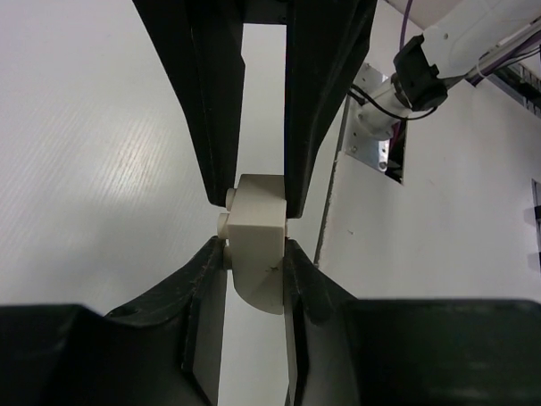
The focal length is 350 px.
Prompt: Compare the depth of the spot at pixel column 233, row 120 and the spot at pixel column 43, row 19. Which is farther?
Response: spot at pixel column 43, row 19

Prompt: Compare the depth of the spot at pixel column 480, row 371 and the spot at pixel column 61, row 114. Which is farther?
Response: spot at pixel column 61, row 114

Prompt: Compare the depth of the spot at pixel column 393, row 142 and the spot at pixel column 337, row 300. Which is farther?
Response: spot at pixel column 393, row 142

Prompt: camera to the spot at pixel column 72, row 45 distance pls
In m, please. Leave out the unit.
Response: 0.401

Prompt: How far off is the spot at pixel column 72, row 45 from the spot at pixel column 43, row 19 in m? Leave out the unit.
Response: 0.041

Prompt: Using depth, how far is the spot at pixel column 337, row 300 from the spot at pixel column 61, row 114 in m? Leave out the unit.
Response: 0.395

